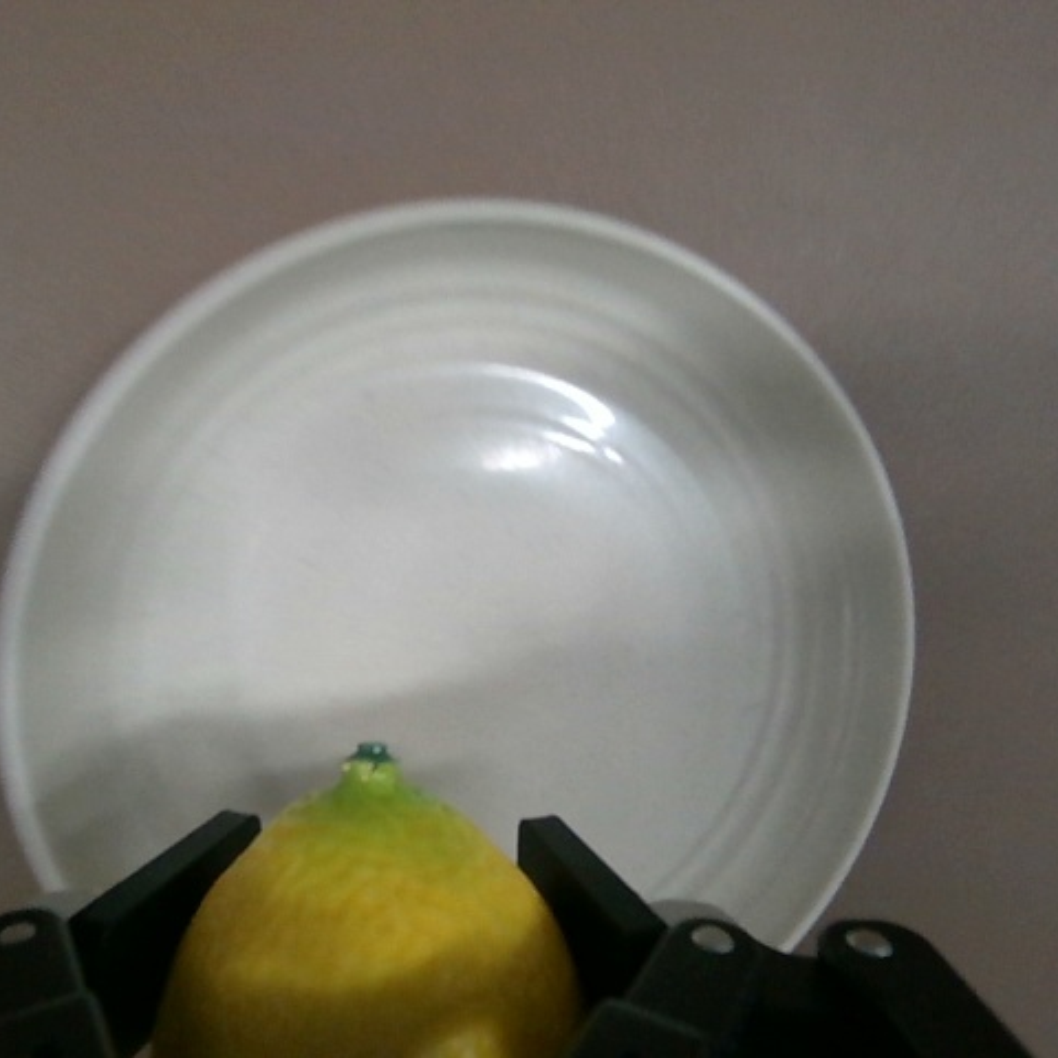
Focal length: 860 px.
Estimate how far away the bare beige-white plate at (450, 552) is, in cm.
18.4
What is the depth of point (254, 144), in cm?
17.8
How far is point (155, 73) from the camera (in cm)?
17.4
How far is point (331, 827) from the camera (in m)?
0.11
